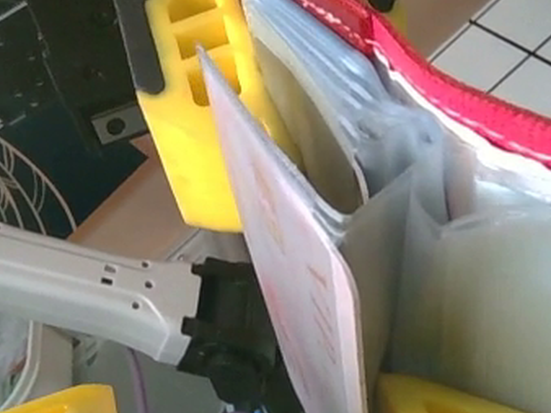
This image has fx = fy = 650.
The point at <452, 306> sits 3.0 in from the camera.
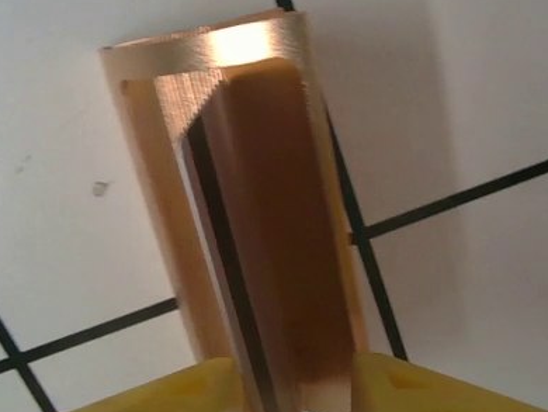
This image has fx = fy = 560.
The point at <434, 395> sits 2.9 in from the camera.
